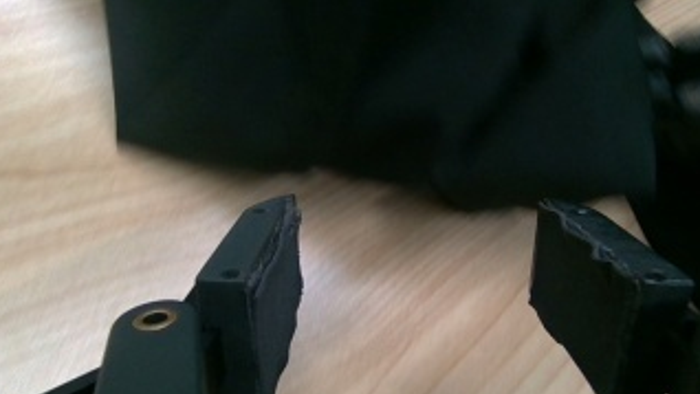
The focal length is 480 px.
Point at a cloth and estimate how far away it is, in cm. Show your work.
Pixel: (377, 75)
Edges: (115, 85), (646, 85)
Size in pixels = 646 − 115 = 531 px
True size ≈ 15.8 cm
Depth = focal length × true size ÷ size in pixels = 480 × 15.8 ÷ 531 = 14.3 cm
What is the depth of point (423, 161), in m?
0.146
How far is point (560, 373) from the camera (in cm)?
14.7
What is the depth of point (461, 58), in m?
0.133
